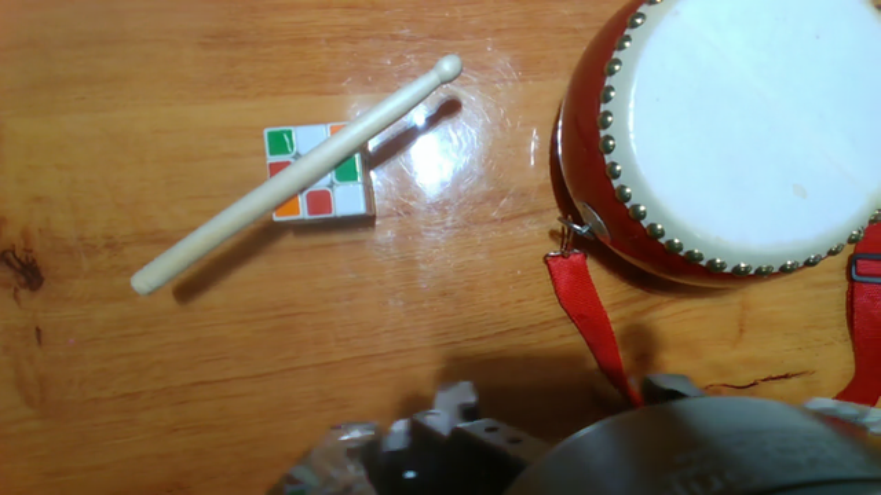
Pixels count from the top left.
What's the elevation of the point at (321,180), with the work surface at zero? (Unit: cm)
It's 5.5 centimeters up.

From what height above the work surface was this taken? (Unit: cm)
It's 42.6 centimeters up.

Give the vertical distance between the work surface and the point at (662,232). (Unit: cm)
Its height is 10.6 centimeters.

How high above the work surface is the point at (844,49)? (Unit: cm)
It's 11.8 centimeters up.

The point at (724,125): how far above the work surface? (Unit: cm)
It's 11.6 centimeters up.

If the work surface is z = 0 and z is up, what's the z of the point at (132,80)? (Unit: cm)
Its height is 0.0 centimeters.

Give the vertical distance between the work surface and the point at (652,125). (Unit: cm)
It's 11.4 centimeters up.

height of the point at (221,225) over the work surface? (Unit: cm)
Its height is 7.2 centimeters.

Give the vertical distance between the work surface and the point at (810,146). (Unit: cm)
It's 11.7 centimeters up.

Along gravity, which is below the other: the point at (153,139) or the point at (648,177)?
The point at (153,139) is lower.

